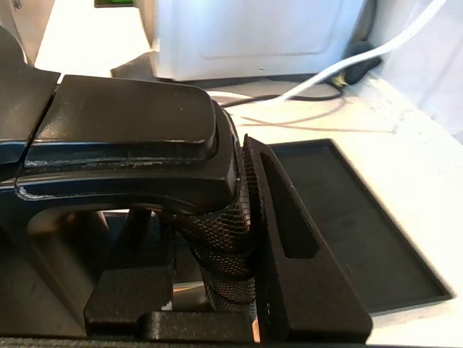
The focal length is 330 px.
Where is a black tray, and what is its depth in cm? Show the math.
Pixel: (362, 234)
Edges: (285, 143), (413, 306)
Span in the image = sqrt((413 - 285)**2 + (306 - 143)**2) = 207 px
Physical span ~ 24.7 cm
Depth = focal length * physical span / span in the image = 330 * 24.7 / 207 = 39.4 cm
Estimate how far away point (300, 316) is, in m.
0.064
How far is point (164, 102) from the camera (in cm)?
9.7
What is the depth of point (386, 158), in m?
0.485
